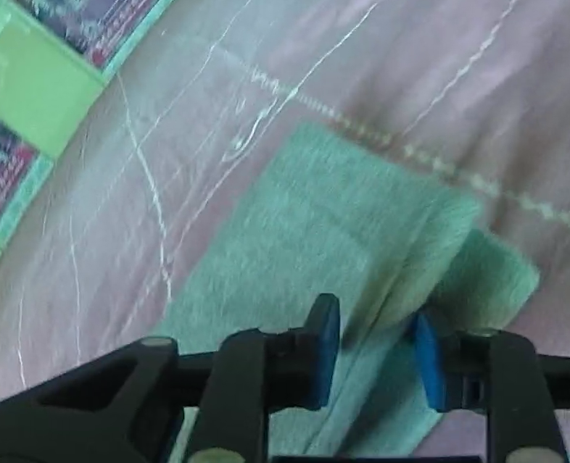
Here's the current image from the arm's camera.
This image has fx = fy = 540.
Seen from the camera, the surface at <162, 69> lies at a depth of 28.5 inches.
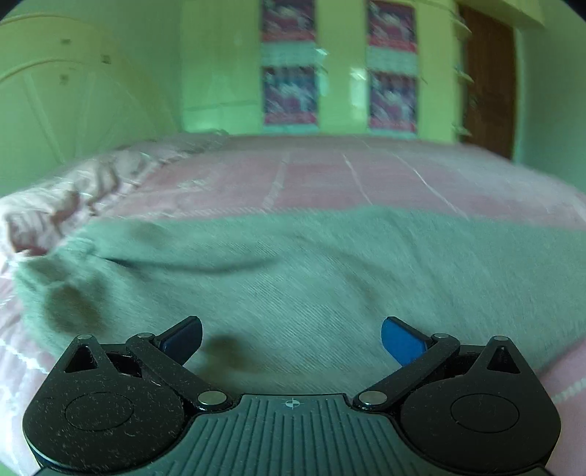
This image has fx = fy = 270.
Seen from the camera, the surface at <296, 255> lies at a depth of 9.2 inches.
